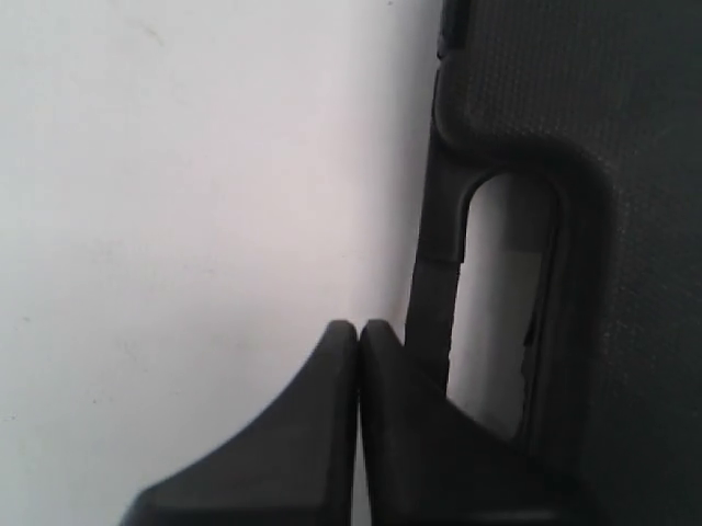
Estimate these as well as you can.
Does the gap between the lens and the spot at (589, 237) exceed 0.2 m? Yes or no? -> no
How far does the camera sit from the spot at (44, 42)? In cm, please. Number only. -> 21
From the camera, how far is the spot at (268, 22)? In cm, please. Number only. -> 20
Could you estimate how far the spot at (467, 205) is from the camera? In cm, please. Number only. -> 14
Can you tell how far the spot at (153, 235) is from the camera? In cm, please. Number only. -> 21
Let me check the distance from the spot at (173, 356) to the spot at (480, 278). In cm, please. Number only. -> 12
